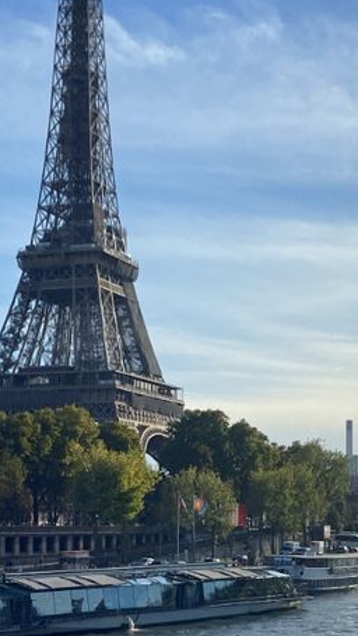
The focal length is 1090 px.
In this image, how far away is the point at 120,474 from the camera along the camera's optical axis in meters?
69.3

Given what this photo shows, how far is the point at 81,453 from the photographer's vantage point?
70827 mm

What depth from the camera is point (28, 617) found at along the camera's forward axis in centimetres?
4088

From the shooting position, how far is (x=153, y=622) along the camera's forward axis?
152 feet

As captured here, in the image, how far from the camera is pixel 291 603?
54.9m

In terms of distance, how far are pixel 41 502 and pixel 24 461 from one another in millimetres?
5387

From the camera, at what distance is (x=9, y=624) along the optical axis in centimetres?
4033

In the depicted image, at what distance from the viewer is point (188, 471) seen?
7659 cm

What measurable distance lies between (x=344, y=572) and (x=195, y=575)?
21062 millimetres

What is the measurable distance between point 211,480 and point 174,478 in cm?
270

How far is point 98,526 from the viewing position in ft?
244

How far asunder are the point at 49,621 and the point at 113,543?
119ft

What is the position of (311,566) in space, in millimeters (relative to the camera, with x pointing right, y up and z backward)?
(8205, -15537, -66259)

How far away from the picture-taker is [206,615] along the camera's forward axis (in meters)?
49.4

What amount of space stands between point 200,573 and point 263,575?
489cm

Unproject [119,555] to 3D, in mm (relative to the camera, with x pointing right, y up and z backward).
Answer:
(-4082, -16184, -72923)

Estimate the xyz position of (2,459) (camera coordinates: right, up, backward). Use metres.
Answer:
(-11.16, -9.03, -69.04)
